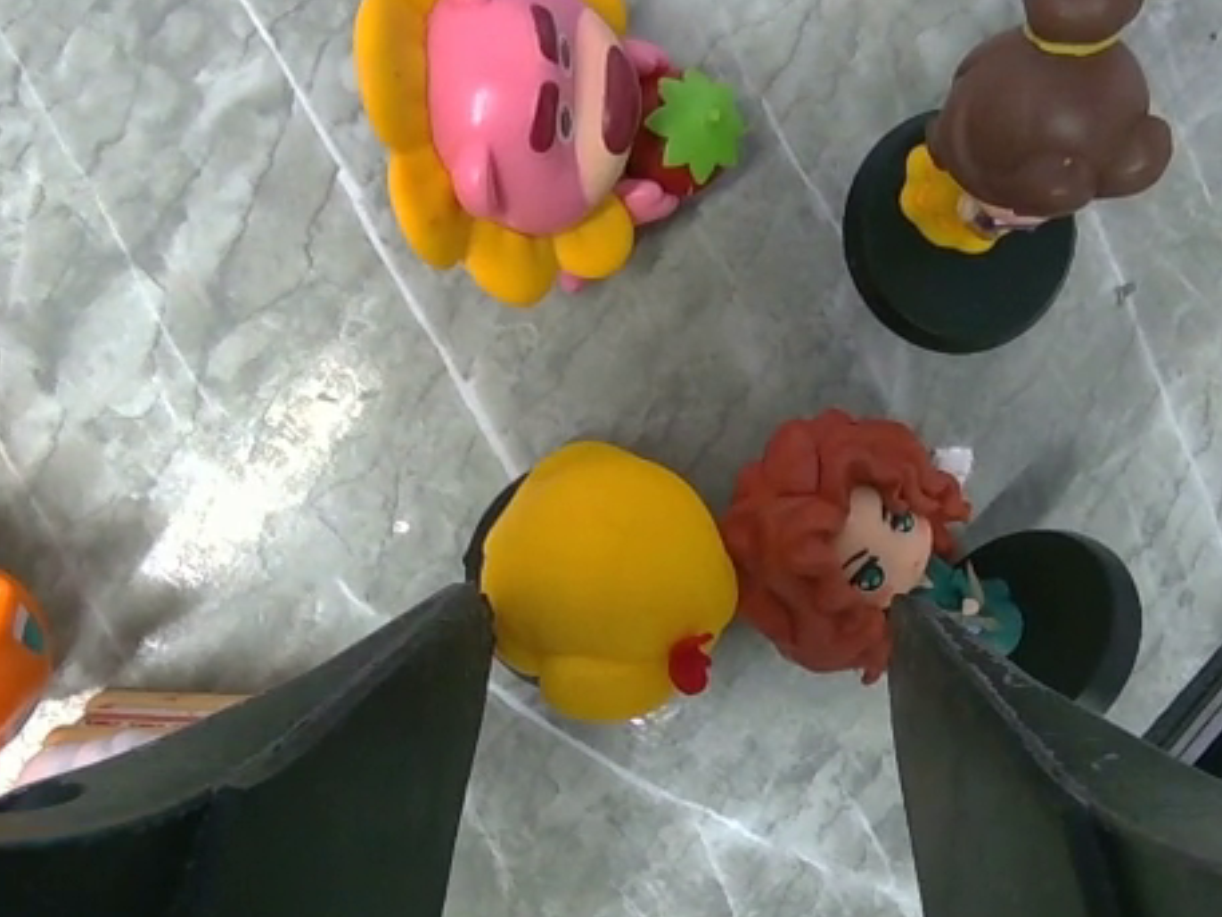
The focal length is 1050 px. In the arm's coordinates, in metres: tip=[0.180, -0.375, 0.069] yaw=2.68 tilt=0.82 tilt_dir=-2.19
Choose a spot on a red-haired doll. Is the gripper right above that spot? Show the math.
Red-haired doll: pixel (846, 544)
Where the gripper would land: (687, 614)
Gap right in the picture ≈ 0.029 m
Gap up in the picture ≈ 0.008 m
Picture right, in the arm's axes = (cos(yaw), sin(yaw)) = (cos(2.68), sin(2.68)) = (-0.895, 0.445)
Picture up, in the arm's axes = (-sin(yaw), cos(yaw)) = (-0.445, -0.895)
Move = gap right * picture right + gap up * picture up = 0.029 * (-0.895, 0.445) + 0.008 * (-0.445, -0.895) = (-0.030, 0.006) m
New position = tip + move = (0.180, -0.375) + (-0.030, 0.006) = (0.150, -0.369) m
Length of the move = sqrt((-0.030)^2 + 0.006^2) = 0.031 m
Lined up (within 0.02 m)? 0.031 >= 0.02, so no
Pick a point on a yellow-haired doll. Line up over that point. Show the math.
Yellow-haired doll: pixel (600, 578)
Where the gripper would land: (687, 614)
Gap right in the picture ≈ -0.012 m
Gap up in the picture ≈ 0.006 m
Picture right, in the arm's axes = (cos(yaw), sin(yaw)) = (cos(2.68), sin(2.68)) = (-0.895, 0.445)
Picture up, in the arm's axes = (-sin(yaw), cos(yaw)) = (-0.445, -0.895)
Move = gap right * picture right + gap up * picture up = -0.012 * (-0.895, 0.445) + 0.006 * (-0.445, -0.895) = (0.008, -0.011) m
New position = tip + move = (0.180, -0.375) + (0.008, -0.011) = (0.188, -0.386) m
Length of the move = sqrt(0.008^2 + (-0.011)^2) = 0.014 m
Lined up before the move (within 0.02 m)? 0.014 < 0.02, so yes
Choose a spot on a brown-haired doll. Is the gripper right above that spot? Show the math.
Brown-haired doll: pixel (1028, 137)
Where the gripper would land: (687, 614)
Gap right in the picture ≈ 0.049 m
Gap up in the picture ≈ 0.069 m
Picture right, in the arm's axes = (cos(yaw), sin(yaw)) = (cos(2.68), sin(2.68)) = (-0.895, 0.445)
Picture up, in the arm's axes = (-sin(yaw), cos(yaw)) = (-0.445, -0.895)
Move = gap right * picture right + gap up * picture up = 0.049 * (-0.895, 0.445) + 0.069 * (-0.445, -0.895) = (-0.075, -0.040) m
New position = tip + move = (0.180, -0.375) + (-0.075, -0.040) = (0.105, -0.415) m
Length of the move = sqrt((-0.075)^2 + (-0.040)^2) = 0.085 m
Lined up (within 0.02 m)? 0.085 >= 0.02, so no
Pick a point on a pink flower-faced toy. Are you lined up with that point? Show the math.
Pink flower-faced toy: pixel (514, 97)
Where the gripper would land: (687, 614)
Gap right in the picture ≈ -0.024 m
Gap up in the picture ≈ 0.070 m
Picture right, in the arm's axes = (cos(yaw), sin(yaw)) = (cos(2.68), sin(2.68)) = (-0.895, 0.445)
Picture up, in the arm's axes = (-sin(yaw), cos(yaw)) = (-0.445, -0.895)
Move = gap right * picture right + gap up * picture up = -0.024 * (-0.895, 0.445) + 0.070 * (-0.445, -0.895) = (-0.010, -0.073) m
New position = tip + move = (0.180, -0.375) + (-0.010, -0.073) = (0.170, -0.448) m
Length of the move = sqrt((-0.010)^2 + (-0.073)^2) = 0.074 m
Lined up (within 0.02 m)? 0.074 >= 0.02, so no
